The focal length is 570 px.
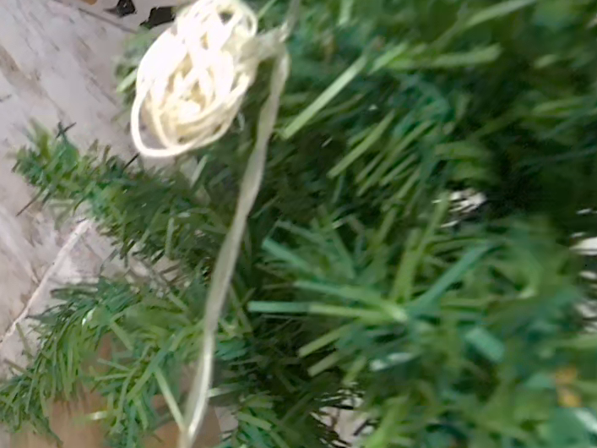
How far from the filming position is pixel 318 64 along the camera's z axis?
12.7cm

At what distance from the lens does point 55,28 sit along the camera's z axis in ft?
1.526

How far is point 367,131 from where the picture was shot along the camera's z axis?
12.6 centimetres

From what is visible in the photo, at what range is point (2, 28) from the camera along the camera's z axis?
0.417 m

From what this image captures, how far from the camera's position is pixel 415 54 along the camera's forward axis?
0.125 meters

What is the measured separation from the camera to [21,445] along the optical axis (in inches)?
9.95
